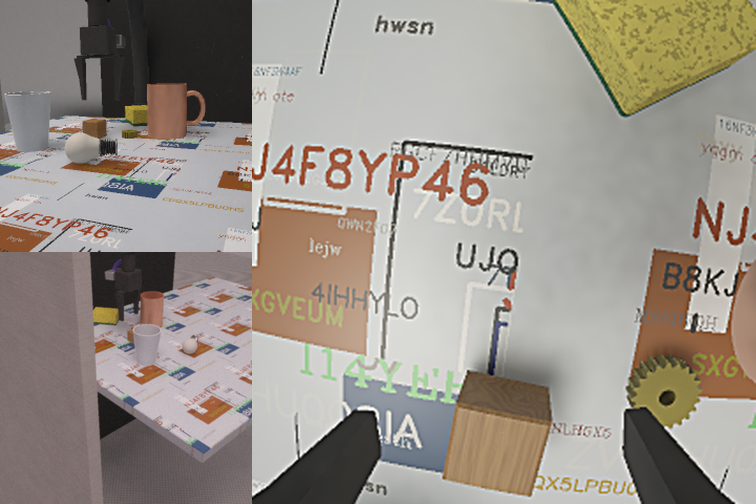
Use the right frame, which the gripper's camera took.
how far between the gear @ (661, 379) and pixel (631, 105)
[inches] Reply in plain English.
As the crow flies, the gear @ (661, 379) to pixel (631, 105) is 4.3 inches.
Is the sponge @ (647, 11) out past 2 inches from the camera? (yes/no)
Yes
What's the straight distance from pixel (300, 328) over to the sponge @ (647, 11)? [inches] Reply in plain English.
Taking depth into account, pixel (300, 328) and the sponge @ (647, 11) are 7.6 inches apart.
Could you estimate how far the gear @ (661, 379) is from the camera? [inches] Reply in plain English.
In this image, the depth of the gear @ (661, 379) is roughly 6.8 inches.
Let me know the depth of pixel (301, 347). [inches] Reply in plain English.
Measured from the camera, pixel (301, 347) is 7.6 inches away.
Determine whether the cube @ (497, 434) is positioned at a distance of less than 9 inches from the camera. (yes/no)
Yes
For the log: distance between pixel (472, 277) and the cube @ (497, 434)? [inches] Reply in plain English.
The estimated distance from the cube @ (497, 434) to pixel (472, 277) is 2.5 inches.
